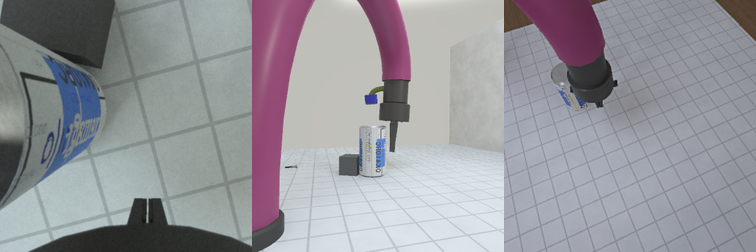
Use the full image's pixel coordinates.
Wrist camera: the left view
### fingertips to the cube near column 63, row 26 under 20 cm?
Yes.

